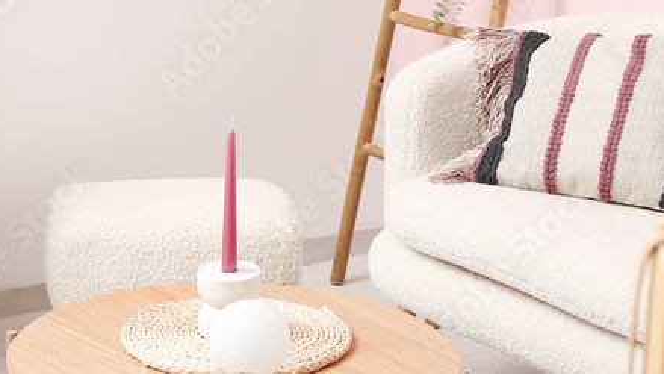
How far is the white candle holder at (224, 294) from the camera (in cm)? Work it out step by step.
Endpoints: (207, 262), (206, 337)
Actual size ≈ 11.4 cm
Size in pixels = sqrt((207 - 206)^2 + (337 - 262)^2) = 75 px
Focal length ≈ 1380 px
Distance from the camera = focal length * actual size / size in pixels = 1380 * 11.4 / 75 = 209.8 cm
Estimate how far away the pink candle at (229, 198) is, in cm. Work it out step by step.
Endpoints: (230, 125), (229, 272)
Actual size ≈ 21.0 cm
Size in pixels = sqrt((230 - 229)^2 + (272 - 125)^2) = 147 px
Distance from the camera = focal length * actual size / size in pixels = 1380 * 21.0 / 147 = 197.1 cm
